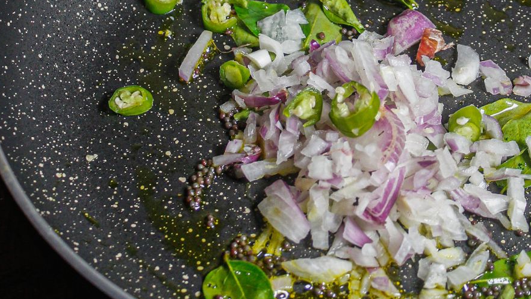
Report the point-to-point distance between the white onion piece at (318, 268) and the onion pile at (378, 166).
Close to 1.6 inches.
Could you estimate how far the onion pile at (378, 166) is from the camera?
Around 18.4 inches.
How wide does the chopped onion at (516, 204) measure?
0.3 inches, roughly.
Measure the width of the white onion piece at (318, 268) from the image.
I'd put it at 0.3 inches.
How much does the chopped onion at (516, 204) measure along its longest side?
About 0.8 inches.
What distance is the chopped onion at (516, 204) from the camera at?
The depth is 18.6 inches.
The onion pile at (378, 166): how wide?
The onion pile at (378, 166): about 4.1 inches.
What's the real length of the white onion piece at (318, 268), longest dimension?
Maybe 0.9 inches.
